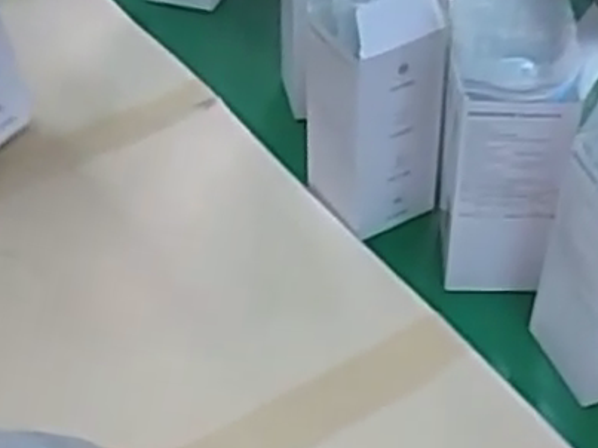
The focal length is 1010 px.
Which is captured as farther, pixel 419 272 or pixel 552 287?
pixel 419 272

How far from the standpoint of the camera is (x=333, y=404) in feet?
2.096

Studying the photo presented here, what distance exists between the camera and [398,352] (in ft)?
2.119

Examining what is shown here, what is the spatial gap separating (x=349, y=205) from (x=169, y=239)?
0.577 feet

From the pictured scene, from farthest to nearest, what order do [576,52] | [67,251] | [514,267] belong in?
[67,251], [514,267], [576,52]

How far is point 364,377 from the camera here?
25.22 inches

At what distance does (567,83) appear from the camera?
59.2 centimetres

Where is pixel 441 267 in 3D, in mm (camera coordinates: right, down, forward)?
(103, 32, 723)

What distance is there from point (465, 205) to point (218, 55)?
1.501 ft

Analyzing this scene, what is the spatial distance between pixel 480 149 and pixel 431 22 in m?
0.086

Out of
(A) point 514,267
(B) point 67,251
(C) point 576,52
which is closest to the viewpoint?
(C) point 576,52

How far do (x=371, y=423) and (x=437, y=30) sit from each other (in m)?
0.251

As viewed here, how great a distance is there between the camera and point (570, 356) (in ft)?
2.074

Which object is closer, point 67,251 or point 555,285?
point 555,285

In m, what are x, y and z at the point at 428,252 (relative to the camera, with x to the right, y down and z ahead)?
(0.094, 0.021, 0.730)

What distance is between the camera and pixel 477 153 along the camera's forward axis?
2.090 ft

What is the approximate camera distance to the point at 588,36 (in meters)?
0.607

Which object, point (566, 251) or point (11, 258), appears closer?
point (566, 251)

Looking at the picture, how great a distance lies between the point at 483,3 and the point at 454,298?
0.715 feet

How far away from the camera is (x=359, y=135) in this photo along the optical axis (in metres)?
0.758

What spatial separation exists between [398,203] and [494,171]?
19.8cm

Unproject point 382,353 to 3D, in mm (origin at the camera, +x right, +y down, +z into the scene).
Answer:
(54, 84, 648)

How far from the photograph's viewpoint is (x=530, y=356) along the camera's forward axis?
72.6 centimetres
